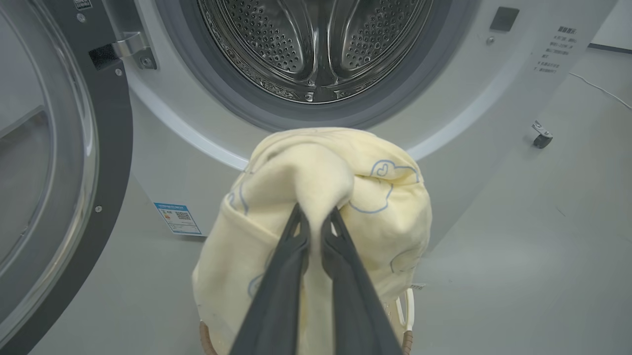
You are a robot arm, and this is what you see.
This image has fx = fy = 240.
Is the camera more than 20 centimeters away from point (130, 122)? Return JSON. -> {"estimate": true}
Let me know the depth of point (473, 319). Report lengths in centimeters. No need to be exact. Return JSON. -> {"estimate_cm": 47}
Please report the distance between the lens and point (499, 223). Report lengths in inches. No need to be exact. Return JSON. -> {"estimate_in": 25}
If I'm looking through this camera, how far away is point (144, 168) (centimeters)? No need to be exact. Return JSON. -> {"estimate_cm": 40}
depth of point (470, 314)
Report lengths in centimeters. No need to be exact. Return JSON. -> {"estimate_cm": 48}
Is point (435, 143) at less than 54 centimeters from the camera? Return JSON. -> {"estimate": true}
